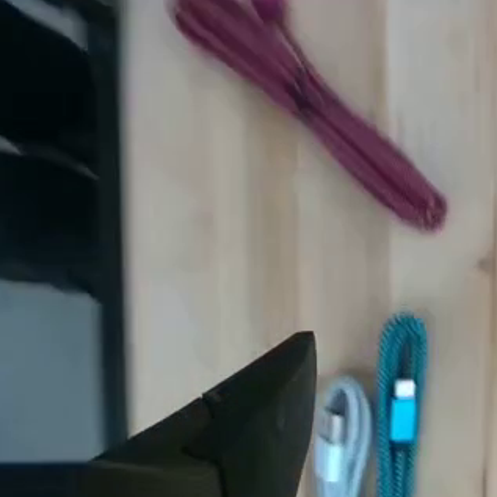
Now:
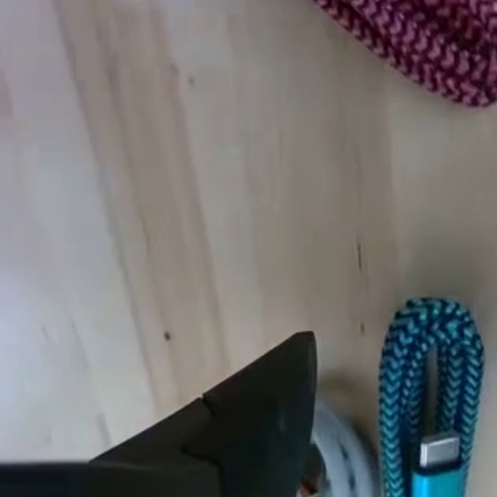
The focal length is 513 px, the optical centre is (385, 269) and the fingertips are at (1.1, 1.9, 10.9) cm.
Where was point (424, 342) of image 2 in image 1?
[402, 335]
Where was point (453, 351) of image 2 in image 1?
[414, 338]
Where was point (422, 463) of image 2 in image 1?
[396, 395]
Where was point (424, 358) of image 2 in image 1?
[403, 345]
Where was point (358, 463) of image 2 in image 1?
[363, 401]
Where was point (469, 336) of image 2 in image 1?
[421, 330]
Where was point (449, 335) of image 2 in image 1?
[412, 330]
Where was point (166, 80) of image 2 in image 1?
[293, 216]
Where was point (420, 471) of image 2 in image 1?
[396, 399]
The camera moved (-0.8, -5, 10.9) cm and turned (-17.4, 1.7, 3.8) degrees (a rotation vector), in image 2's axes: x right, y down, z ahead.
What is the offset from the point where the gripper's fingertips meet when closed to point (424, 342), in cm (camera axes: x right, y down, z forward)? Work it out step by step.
In image 1: (402, 335)
Lens distortion: small
Corrected for the turn = (402, 335) rotated by (17.4, -1.7, -3.8) degrees = (386, 177)
Parallax in y = 177 - 342 = -165 px
Pixels from centre = 177 - 269 = -92 px
Depth = (focal length * move down - pixels from centre * move ahead) / parallax = (513 * (-5) - (-92) * 10.9) / (-165) = (-2565 - (-1002.8)) / (-165) = -1562.2 / (-165) = 9.5 cm
Right of the camera = (x - centre x) * depth / focal length = (424 - 385) * 9.5 / 513 = 0.7 cm
Down from the camera = (y - centre y) * depth / focal length = (342 - 269) * 9.5 / 513 = 1.4 cm
Offset = (right, down, depth) - fingertips = (0.7, 1.4, 9.5) - (1.1, 1.9, 10.9) = (-0.4, -0.5, -1.4) cm
Between the fingers? yes
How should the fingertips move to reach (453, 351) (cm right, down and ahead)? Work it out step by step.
In image 1: (414, 338)
Lens distortion: small
Corrected for the turn = (414, 338) rotated by (17.4, -1.7, -3.8) degrees = (398, 179)
Parallax in y = 179 - 351 = -172 px
Pixels from centre = 179 - 269 = -90 px
Depth = (focal length * move down - pixels from centre * move ahead) / parallax = (513 * (-5) - (-90) * 10.9) / (-172) = (-2565 - (-981)) / (-172) = -1584 / (-172) = 9.2 cm
Right of the camera = (x - centre x) * depth / focal length = (453 - 385) * 9.2 / 513 = 1.2 cm
Down from the camera = (y - centre y) * depth / focal length = (351 - 269) * 9.2 / 513 = 1.5 cm
Offset = (right, down, depth) - fingertips = (1.2, 1.5, 9.2) - (1.1, 1.9, 10.9) = (0.1, -0.4, -1.7) cm
Between the fingers? yes
